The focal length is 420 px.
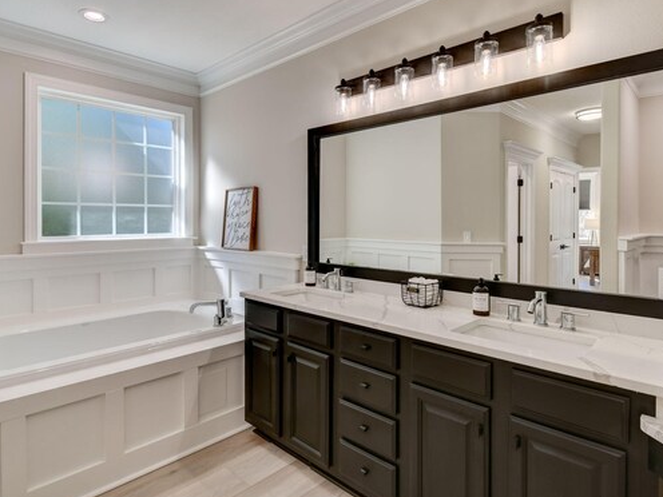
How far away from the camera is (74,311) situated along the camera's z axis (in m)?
3.17

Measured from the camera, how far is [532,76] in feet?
6.28

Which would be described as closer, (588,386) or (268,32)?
(588,386)

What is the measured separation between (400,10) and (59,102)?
2.65 metres

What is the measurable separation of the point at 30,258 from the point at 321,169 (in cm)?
222

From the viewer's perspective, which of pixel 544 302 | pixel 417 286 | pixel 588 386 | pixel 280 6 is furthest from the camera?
pixel 280 6

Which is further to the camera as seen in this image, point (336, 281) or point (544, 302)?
point (336, 281)

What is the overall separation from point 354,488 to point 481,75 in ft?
6.89

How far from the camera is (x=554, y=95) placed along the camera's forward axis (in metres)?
1.85

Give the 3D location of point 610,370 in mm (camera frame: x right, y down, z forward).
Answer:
(837, 369, 1310)

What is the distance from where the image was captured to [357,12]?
2527 mm

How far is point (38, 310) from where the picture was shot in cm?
298

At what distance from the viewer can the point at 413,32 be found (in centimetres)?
231

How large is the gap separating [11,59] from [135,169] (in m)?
1.16

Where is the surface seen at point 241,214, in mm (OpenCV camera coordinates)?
(-760, -285, 3450)

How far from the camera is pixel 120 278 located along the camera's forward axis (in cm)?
344

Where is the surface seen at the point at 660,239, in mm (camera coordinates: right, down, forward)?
(1200, -32, 1596)

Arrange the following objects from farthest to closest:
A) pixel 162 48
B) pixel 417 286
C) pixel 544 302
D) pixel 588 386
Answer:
pixel 162 48
pixel 417 286
pixel 544 302
pixel 588 386

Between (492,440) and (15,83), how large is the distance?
3620mm

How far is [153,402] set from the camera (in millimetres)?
2266

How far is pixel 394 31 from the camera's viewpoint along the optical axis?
239 cm

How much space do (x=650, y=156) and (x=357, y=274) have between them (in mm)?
1530

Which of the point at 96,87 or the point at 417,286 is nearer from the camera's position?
the point at 417,286
